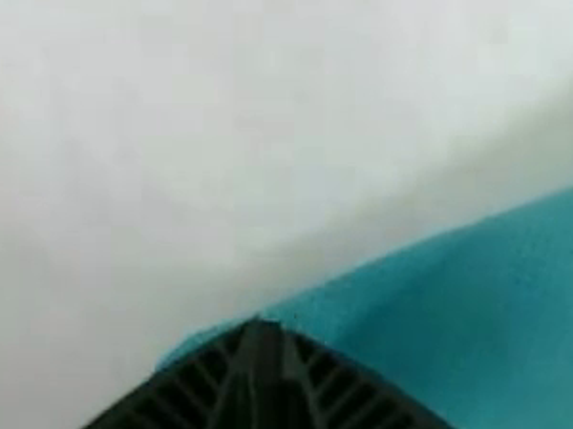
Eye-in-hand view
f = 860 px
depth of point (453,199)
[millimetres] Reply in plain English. Relative to the camera, point (453,199) sits at a depth of 132 mm.
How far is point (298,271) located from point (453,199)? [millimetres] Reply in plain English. The distance separating point (298,271) and point (453,199) is roughly 27 mm.
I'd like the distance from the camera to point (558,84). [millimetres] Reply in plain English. From where the picture was taken, point (558,84) is about 127 mm away.
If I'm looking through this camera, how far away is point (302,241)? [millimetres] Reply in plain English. In camera coordinates, point (302,241) has a depth of 135 mm.
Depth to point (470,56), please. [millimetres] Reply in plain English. Point (470,56) has a depth from the camera of 128 mm.
